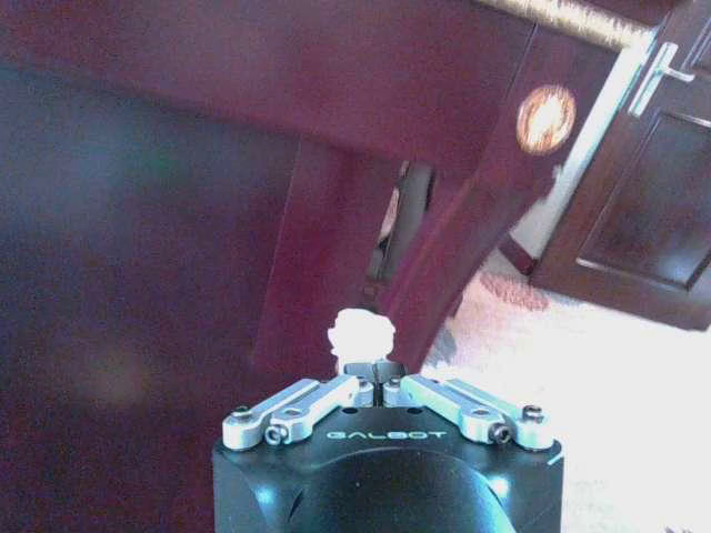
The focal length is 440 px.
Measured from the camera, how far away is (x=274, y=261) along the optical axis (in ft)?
2.618

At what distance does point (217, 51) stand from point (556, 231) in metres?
1.844

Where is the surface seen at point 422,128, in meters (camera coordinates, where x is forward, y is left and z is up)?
(0.312, -0.052, 0.102)

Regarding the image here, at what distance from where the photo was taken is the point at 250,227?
2.495ft

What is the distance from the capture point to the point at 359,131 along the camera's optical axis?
0.309 meters

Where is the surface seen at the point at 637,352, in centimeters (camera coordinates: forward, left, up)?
(165.1, -109.9, -32.0)

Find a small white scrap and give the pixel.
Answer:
(363, 331)

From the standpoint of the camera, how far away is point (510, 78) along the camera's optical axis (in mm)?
299

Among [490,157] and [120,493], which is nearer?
[490,157]

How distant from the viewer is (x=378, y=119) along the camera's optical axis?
1.002 ft

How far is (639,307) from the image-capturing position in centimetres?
193.8

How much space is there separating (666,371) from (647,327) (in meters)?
0.360

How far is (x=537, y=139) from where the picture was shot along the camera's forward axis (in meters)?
0.319

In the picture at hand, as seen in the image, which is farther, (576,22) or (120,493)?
(120,493)

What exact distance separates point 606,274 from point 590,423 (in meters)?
0.912

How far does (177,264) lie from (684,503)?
127.5 centimetres

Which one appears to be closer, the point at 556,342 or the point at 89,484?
the point at 89,484

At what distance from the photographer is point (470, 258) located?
414 millimetres
